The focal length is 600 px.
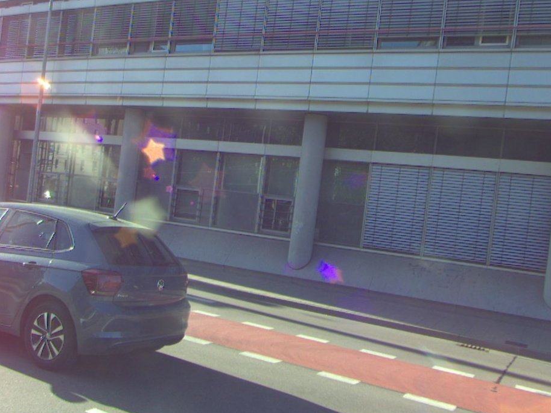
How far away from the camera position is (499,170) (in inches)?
575

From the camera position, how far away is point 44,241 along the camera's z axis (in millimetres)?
5942

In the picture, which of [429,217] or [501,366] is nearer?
[501,366]

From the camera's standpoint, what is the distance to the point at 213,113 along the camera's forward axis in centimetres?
1717

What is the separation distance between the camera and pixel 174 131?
60.1 feet

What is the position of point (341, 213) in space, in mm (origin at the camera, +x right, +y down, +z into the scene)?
(1733, 170, 16134)

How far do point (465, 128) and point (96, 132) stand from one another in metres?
11.6

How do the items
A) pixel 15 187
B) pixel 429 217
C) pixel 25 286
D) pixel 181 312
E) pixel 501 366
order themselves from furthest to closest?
pixel 15 187, pixel 429 217, pixel 501 366, pixel 181 312, pixel 25 286

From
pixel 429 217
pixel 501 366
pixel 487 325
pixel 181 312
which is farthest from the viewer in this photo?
pixel 429 217

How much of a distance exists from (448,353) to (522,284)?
16.8 ft

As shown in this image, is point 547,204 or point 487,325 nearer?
point 487,325

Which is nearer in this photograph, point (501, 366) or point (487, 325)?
point (501, 366)

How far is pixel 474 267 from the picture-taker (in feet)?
48.0

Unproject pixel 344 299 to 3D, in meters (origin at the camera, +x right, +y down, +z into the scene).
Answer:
(1.58, 2.08, 13.90)

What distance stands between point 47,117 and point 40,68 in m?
2.10

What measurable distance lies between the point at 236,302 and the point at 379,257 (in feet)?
15.8

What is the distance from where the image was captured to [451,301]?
14054mm

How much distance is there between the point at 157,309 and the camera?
18.0 ft

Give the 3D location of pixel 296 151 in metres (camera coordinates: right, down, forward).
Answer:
(0.54, -1.45, 16.48)

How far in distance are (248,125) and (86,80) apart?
542 centimetres

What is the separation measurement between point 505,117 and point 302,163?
4833 mm

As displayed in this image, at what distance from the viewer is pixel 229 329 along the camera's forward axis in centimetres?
890

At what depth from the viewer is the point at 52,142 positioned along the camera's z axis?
20475mm
